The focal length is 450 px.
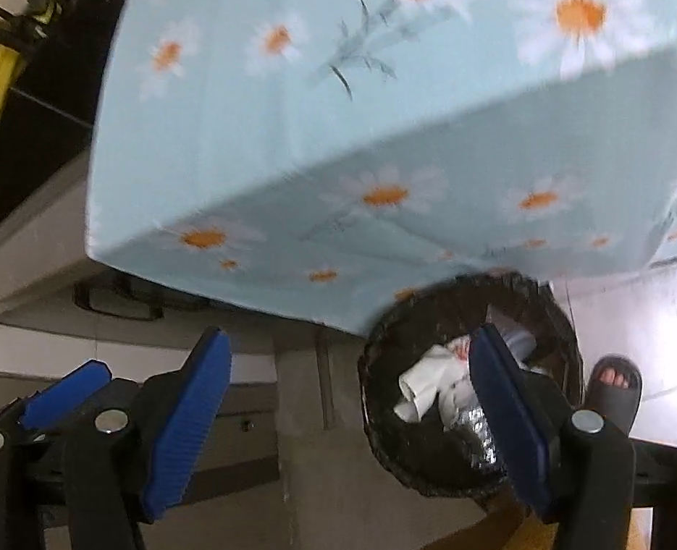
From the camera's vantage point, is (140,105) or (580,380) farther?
(580,380)

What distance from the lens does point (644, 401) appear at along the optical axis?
0.758m

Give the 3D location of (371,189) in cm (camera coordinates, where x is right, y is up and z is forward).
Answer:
(1.5, 4.0, 20.4)

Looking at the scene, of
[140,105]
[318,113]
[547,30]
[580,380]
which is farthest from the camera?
[580,380]

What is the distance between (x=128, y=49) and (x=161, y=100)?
0.324 ft

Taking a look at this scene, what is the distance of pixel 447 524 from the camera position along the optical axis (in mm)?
918

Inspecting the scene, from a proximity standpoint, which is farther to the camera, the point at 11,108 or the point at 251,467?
the point at 251,467

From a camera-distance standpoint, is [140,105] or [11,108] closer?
[140,105]

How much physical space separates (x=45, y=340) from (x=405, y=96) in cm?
74.3

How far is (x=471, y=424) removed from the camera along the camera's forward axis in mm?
459

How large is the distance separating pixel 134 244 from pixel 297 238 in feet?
0.320

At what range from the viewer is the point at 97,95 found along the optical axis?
0.607 m

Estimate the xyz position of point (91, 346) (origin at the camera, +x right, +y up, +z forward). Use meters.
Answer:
(-0.456, -0.143, 0.730)

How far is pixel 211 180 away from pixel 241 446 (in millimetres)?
968

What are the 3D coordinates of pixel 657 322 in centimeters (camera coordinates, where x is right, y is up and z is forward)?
(67.7, -12.2, 76.9)

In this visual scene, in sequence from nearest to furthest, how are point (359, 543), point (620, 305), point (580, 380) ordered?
1. point (580, 380)
2. point (620, 305)
3. point (359, 543)

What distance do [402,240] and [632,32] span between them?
0.650 feet

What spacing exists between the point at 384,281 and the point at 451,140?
0.834ft

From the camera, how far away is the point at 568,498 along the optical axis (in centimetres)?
6.1

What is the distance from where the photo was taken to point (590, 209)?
260 millimetres

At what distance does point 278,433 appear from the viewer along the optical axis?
1168 millimetres

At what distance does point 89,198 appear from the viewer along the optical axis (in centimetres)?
26.6

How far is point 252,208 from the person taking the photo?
8.28 inches
